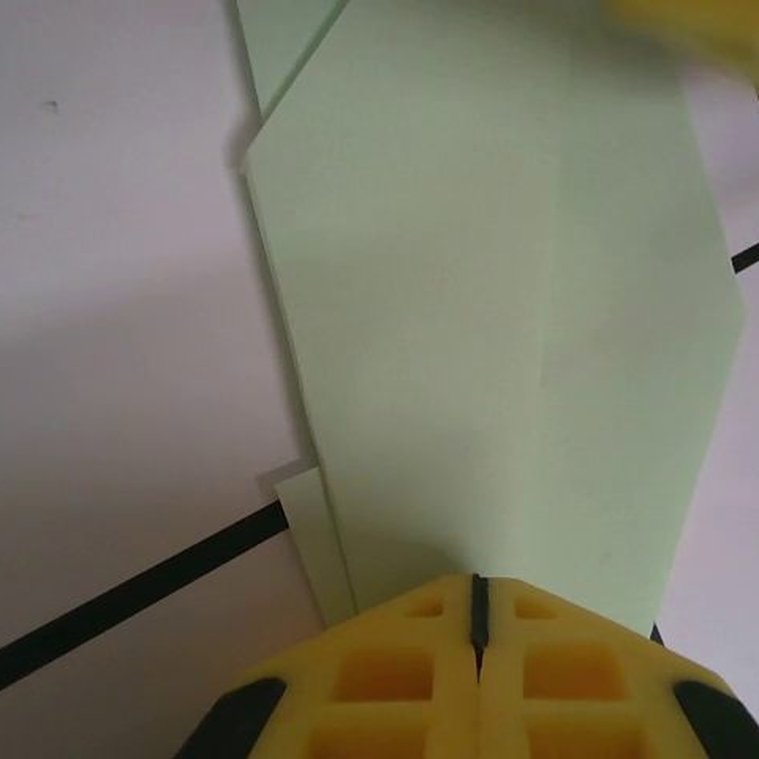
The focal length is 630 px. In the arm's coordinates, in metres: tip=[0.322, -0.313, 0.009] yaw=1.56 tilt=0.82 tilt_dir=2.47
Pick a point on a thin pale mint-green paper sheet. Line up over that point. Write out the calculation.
Thin pale mint-green paper sheet: at (611, 418)
Going straight down, the gripper lands at: (462, 605)
Offset right in the image ≈ 0.032 m
Offset up in the image ≈ 0.031 m
Image right, in the arm's axes = (cos(yaw), sin(yaw)) = (cos(1.56), sin(1.56)) = (0.011, 1.000)
Image up, in the arm's axes = (-sin(yaw), cos(yaw)) = (-1.000, 0.011)
Move = offset right × image right + offset up × image up = 0.032 × (0.011, 1.000) + 0.031 × (-1.000, 0.011) = (-0.031, 0.032) m
Target = tip + move = (0.322, -0.313) + (-0.031, 0.032) = (0.291, -0.281) m
Distance to move = √((-0.031)² + 0.032²) = 0.045 m
Lined up to begin with (within 0.02 m)? 0.045 ≥ 0.02, so no
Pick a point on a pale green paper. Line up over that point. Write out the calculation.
Pale green paper: at (302, 494)
Going straight down, the gripper lands at: (462, 605)
Offset right in the image ≈ -0.026 m
Offset up in the image ≈ 0.017 m
Image right, in the arm's axes = (cos(yaw), sin(yaw)) = (cos(1.56), sin(1.56)) = (0.011, 1.000)
Image up, in the arm's axes = (-sin(yaw), cos(yaw)) = (-1.000, 0.011)
Move = offset right × image right + offset up × image up = -0.026 × (0.011, 1.000) + 0.017 × (-1.000, 0.011) = (-0.017, -0.026) m
Target = tip + move = (0.322, -0.313) + (-0.017, -0.026) = (0.305, -0.339) m
Distance to move = √((-0.017)² + (-0.026)²) = 0.031 m
Lined up to begin with (within 0.02 m)? 0.031 ≥ 0.02, so no
